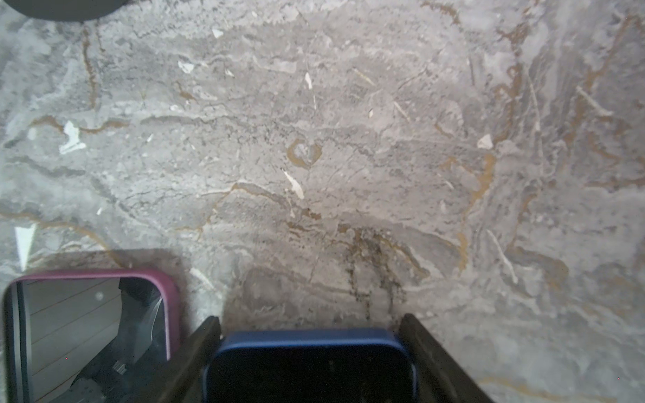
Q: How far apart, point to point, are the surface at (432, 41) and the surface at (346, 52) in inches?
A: about 1.4 in
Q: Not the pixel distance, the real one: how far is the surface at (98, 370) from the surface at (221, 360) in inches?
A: about 2.1 in
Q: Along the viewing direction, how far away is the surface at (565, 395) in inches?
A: about 4.0 in
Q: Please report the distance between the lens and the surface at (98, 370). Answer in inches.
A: about 3.6 in
